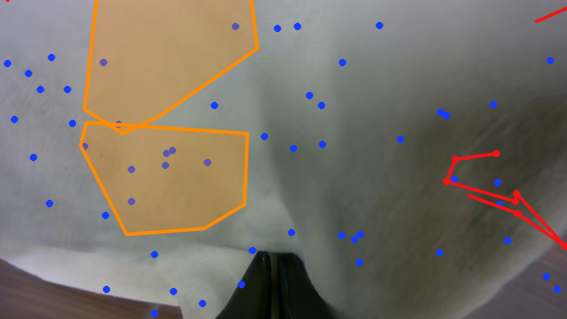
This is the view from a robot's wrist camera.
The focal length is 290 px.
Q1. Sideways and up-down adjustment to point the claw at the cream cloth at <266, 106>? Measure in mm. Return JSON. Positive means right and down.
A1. {"right_mm": -6, "down_mm": -43}

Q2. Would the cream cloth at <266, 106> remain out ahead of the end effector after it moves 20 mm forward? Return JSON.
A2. {"answer": true}

